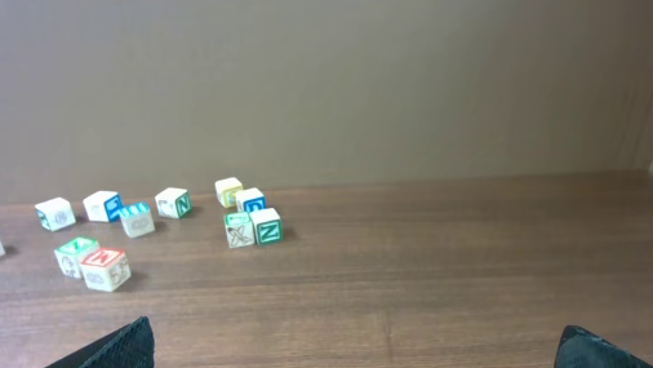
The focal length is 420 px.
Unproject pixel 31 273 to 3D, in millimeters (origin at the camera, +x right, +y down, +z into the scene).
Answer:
(-315, 96, 464)

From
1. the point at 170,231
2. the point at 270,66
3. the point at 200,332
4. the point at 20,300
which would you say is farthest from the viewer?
the point at 270,66

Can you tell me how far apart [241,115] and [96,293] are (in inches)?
11.27

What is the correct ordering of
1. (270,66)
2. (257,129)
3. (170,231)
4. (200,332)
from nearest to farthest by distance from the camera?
1. (200,332)
2. (170,231)
3. (270,66)
4. (257,129)

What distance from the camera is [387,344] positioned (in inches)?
13.43

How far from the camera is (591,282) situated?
15.64 inches

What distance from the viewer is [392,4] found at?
0.54m

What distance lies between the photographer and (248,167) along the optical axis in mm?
626

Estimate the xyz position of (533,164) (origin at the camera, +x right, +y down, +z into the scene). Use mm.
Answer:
(325, -30, 635)

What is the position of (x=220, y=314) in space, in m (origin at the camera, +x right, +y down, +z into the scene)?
(-0.097, 0.119, 0.387)

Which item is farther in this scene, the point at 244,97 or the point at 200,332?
the point at 244,97

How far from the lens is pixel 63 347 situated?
0.36 meters

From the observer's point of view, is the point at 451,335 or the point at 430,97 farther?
the point at 430,97

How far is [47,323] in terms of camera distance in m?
0.39

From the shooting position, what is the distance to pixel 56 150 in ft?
1.99

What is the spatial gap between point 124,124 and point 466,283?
1.613 feet

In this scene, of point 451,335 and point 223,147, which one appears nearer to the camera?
point 451,335

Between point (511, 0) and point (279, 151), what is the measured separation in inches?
14.78

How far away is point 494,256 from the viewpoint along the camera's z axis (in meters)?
0.45

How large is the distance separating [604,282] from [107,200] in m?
0.59

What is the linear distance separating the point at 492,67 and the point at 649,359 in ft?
1.32

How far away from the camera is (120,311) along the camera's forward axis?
398 millimetres

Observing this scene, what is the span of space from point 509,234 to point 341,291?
223mm
